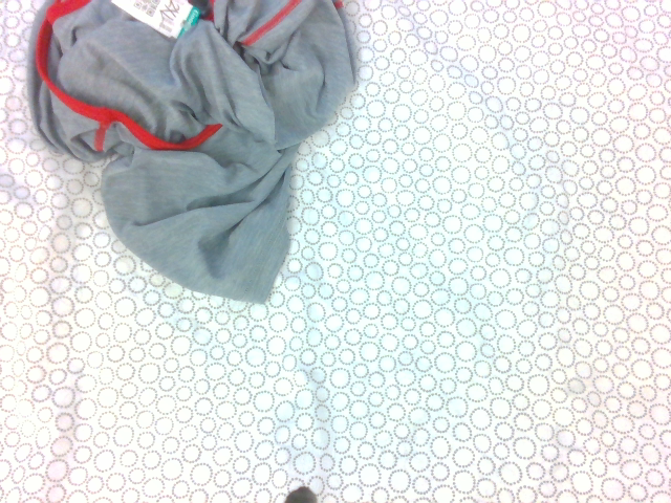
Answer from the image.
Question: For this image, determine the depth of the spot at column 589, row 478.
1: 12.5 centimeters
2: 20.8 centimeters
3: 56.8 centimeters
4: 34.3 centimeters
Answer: 3

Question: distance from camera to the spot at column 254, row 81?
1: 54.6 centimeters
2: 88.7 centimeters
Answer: 1

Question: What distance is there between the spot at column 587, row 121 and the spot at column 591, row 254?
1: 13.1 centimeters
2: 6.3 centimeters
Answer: 1

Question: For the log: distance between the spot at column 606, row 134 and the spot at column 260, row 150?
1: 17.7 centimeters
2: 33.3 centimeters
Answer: 2

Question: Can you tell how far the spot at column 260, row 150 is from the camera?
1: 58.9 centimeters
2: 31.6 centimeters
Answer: 1

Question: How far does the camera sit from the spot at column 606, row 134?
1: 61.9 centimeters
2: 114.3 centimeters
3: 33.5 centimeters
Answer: 1

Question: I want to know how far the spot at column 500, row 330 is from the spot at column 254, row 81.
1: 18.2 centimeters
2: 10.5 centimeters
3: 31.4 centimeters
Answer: 3

